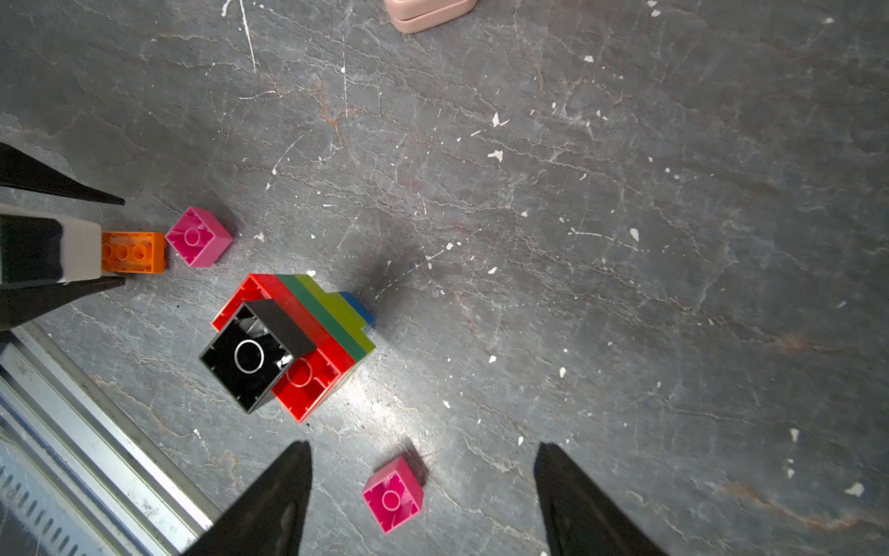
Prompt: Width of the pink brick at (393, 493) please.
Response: 37 mm.

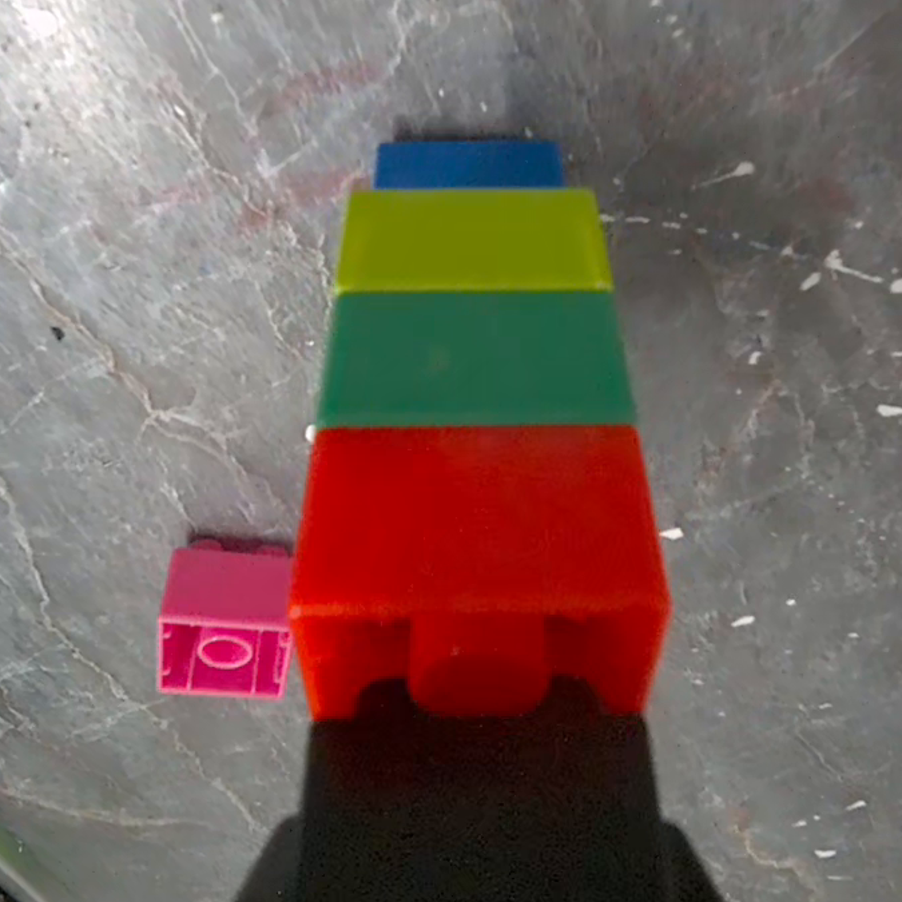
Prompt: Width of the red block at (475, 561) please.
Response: 32 mm.

